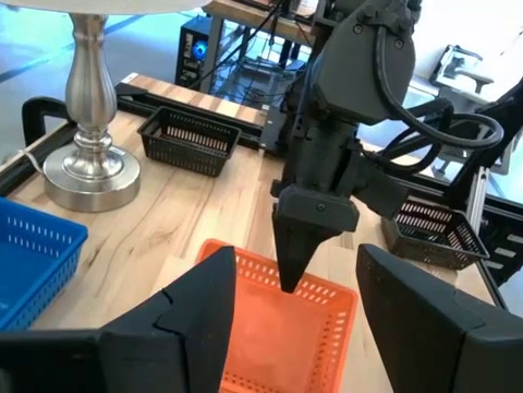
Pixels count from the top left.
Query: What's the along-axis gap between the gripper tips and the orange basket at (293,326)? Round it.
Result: 9 inches
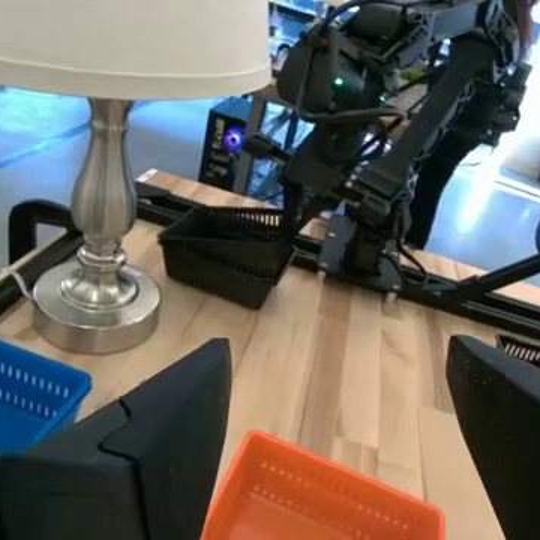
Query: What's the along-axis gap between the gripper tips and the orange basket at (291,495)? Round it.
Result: 8 inches
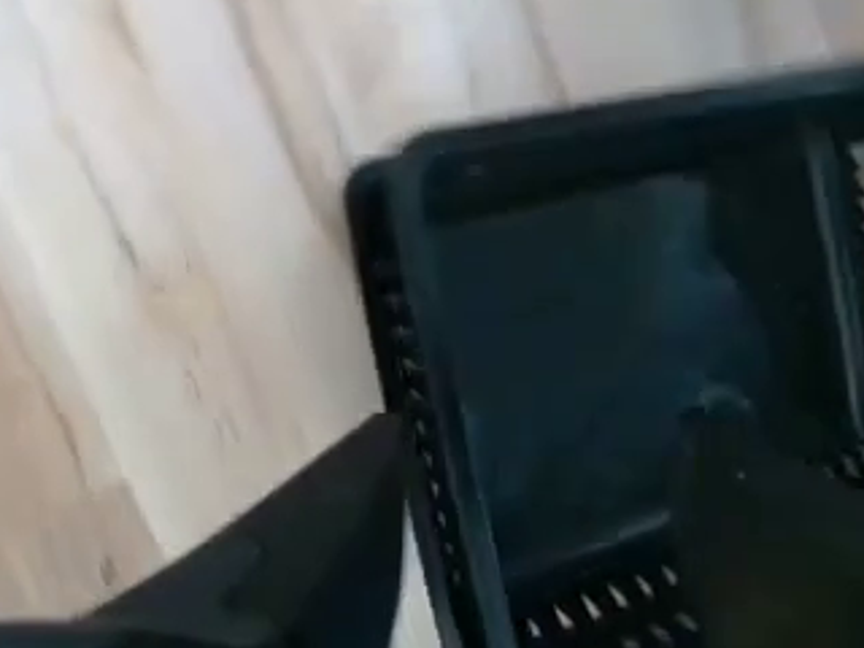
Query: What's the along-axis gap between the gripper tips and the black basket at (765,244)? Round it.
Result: 5 inches
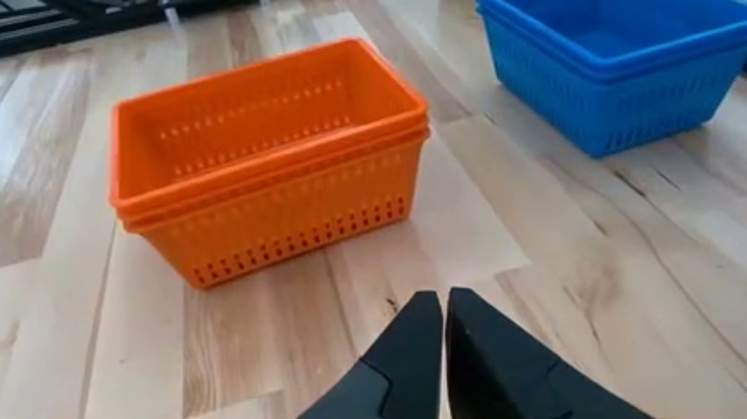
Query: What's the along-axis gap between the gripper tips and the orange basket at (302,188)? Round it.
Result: 7 inches
